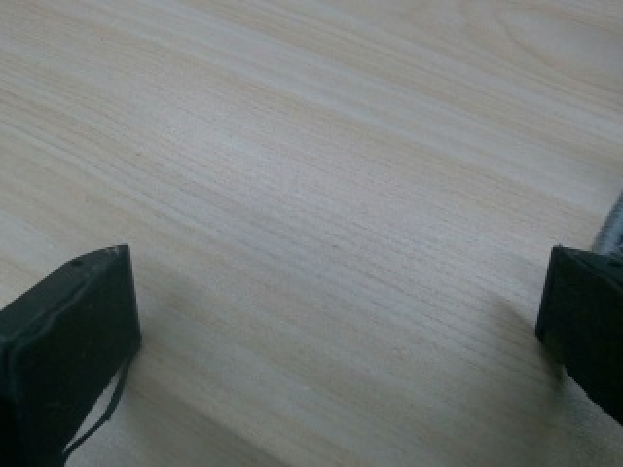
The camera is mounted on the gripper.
Q: Estimate depth: the spot at pixel (606,353).
A) 4.1 in
B) 2.8 in
A: B
Q: Distance, the spot at pixel (514,113) to the spot at pixel (139,215)?
A) 4.5 in
B) 3.0 in
A: A
Q: The spot at pixel (139,215) vs the spot at pixel (61,314): is the first one farther from the camera?
A) Yes
B) No
A: A
Q: Given the spot at pixel (71,417) and the spot at pixel (160,107), return the one closer to the camera.
A) the spot at pixel (160,107)
B) the spot at pixel (71,417)
A: B
